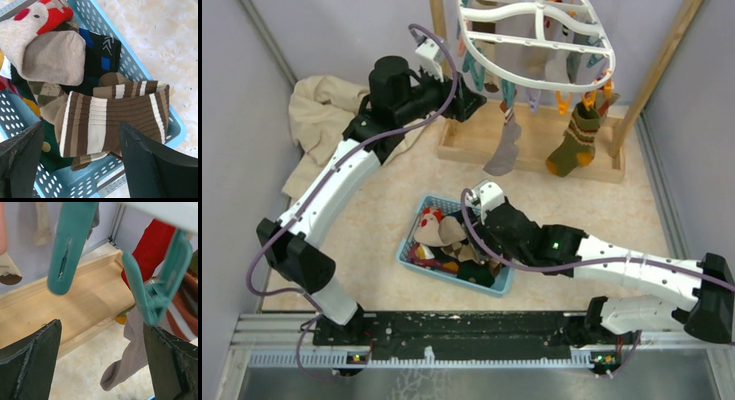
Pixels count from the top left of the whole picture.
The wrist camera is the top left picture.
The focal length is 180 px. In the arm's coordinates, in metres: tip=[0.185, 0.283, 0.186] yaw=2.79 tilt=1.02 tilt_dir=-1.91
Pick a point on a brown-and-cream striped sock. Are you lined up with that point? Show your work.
Brown-and-cream striped sock: pixel (109, 119)
Going straight down, the gripper lands at: (84, 125)
Error right in the image ~ 0.032 m
Error up in the image ~ 0.008 m
Image right, in the arm's axes = (cos(yaw), sin(yaw)) = (cos(2.79), sin(2.79)) = (-0.939, 0.344)
Image up, in the arm's axes = (-sin(yaw), cos(yaw)) = (-0.344, -0.939)
Move = error right * image right + error up * image up = 0.032 * (-0.939, 0.344) + 0.008 * (-0.344, -0.939) = (-0.033, 0.003) m
New position = tip + move = (0.185, 0.283) + (-0.033, 0.003) = (0.152, 0.286) m
Distance to move = sqrt((-0.033)**2 + 0.003**2) = 0.033 m
Lined up (within 0.02 m)? 0.033 >= 0.02, so no
